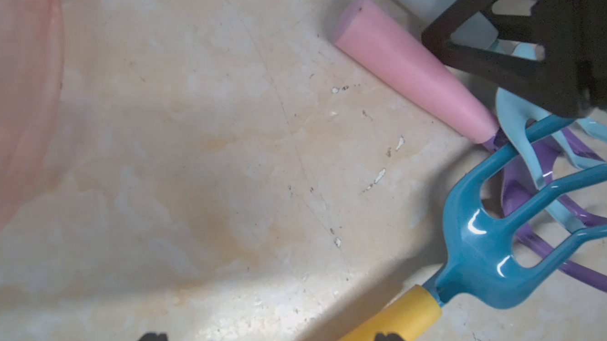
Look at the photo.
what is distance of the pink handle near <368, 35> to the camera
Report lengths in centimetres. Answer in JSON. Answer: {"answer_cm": 15.1}
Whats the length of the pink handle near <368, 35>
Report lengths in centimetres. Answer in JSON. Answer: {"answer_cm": 10.3}
